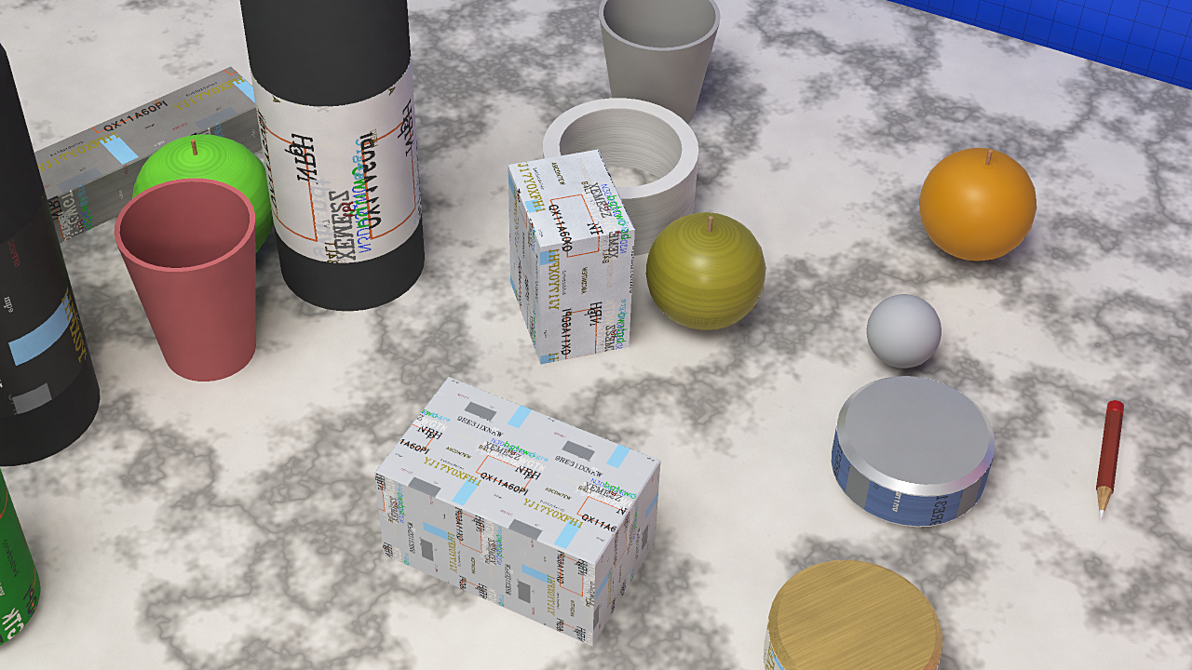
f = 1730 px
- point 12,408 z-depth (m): 0.916
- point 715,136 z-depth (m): 1.155
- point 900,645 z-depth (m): 0.836
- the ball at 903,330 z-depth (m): 0.982
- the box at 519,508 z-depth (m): 0.845
